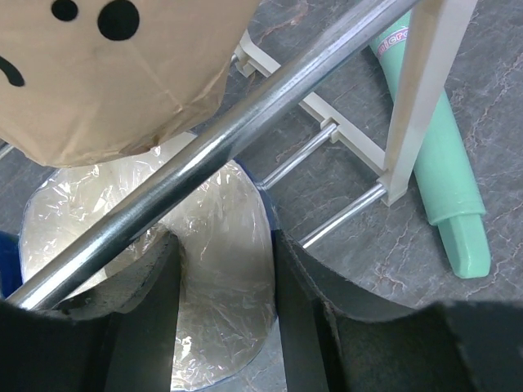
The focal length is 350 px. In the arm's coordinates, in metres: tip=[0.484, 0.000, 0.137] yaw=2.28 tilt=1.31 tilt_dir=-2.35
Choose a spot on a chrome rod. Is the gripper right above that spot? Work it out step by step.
Chrome rod: pixel (342, 40)
Going straight down, the gripper lands at: (229, 237)
Error right in the picture ≈ 0.051 m
Error up in the picture ≈ 0.024 m
Picture right, in the arm's axes = (cos(yaw), sin(yaw)) = (cos(2.28), sin(2.28)) = (-0.651, 0.759)
Picture up, in the arm's axes = (-sin(yaw), cos(yaw)) = (-0.759, -0.651)
Move = error right × picture right + error up × picture up = 0.051 × (-0.651, 0.759) + 0.024 × (-0.759, -0.651) = (-0.051, 0.023) m
New position = tip + move = (0.484, 0.000) + (-0.051, 0.023) = (0.433, 0.023) m
Length of the move = √((-0.051)² + 0.023²) = 0.056 m
Lined up (within 0.02 m)? 0.056 ≥ 0.02, so no
